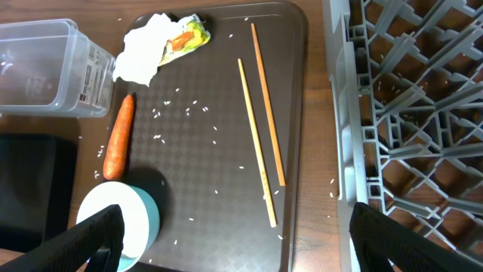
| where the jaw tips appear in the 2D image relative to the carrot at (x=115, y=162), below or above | below |
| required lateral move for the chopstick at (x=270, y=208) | right |
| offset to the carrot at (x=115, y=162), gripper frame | 189 mm to the left; 121 mm down; 245 mm forward |
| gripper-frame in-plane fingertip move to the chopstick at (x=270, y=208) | 40 mm to the right; 151 mm down |
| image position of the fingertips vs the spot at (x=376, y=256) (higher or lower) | higher |
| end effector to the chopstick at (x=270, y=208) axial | 181 mm |
